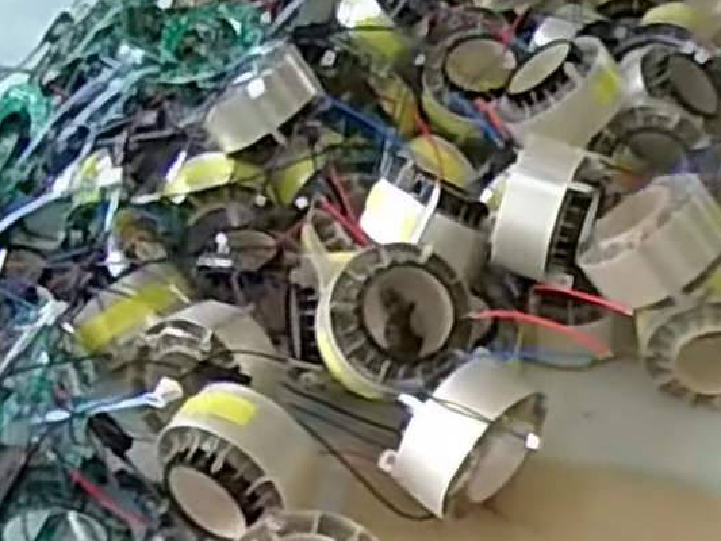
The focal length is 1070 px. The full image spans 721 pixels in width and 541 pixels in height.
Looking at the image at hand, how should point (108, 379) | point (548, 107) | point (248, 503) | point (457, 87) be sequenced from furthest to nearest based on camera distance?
point (457, 87) → point (548, 107) → point (108, 379) → point (248, 503)

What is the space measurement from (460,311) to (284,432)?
92mm

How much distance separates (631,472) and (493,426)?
0.10 meters

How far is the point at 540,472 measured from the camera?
49.1cm

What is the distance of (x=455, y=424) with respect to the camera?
427 millimetres

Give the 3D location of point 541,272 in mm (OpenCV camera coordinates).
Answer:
(85, 1, 501)

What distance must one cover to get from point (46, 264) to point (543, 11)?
1.250 feet

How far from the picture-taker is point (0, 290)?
1.678 ft

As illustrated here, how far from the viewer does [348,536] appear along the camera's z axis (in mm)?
421

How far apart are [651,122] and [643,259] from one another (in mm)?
108

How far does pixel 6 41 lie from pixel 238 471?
24.59 inches

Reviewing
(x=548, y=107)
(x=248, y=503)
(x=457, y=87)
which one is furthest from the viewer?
(x=457, y=87)

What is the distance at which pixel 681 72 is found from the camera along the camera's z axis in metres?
0.59

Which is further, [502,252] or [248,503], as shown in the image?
[502,252]

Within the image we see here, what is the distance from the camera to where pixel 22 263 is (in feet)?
1.80

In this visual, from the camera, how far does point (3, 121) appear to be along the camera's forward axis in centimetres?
68.0

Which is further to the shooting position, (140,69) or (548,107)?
(140,69)

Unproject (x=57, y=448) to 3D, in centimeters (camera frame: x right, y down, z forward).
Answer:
(-13.1, 7.6, 47.2)

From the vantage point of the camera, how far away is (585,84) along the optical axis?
0.54 metres

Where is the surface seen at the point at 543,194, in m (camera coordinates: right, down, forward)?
(0.083, -0.035, 0.484)

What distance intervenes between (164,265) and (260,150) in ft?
0.34

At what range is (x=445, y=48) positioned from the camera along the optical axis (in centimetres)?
61.4

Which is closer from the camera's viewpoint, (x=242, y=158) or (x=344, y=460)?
(x=344, y=460)
